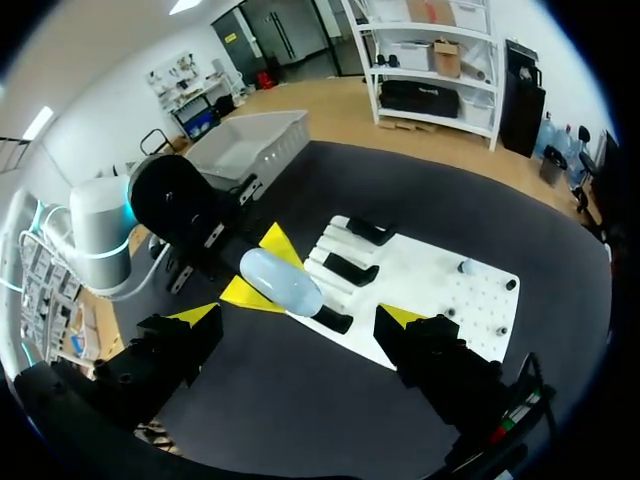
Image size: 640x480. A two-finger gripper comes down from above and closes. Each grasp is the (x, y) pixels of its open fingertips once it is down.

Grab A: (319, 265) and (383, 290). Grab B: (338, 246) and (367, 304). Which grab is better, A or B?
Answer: A

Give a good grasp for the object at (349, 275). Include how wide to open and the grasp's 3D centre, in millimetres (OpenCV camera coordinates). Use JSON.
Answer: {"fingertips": [[321, 261], [385, 285]], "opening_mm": 88, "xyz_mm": [55, 48, 249]}

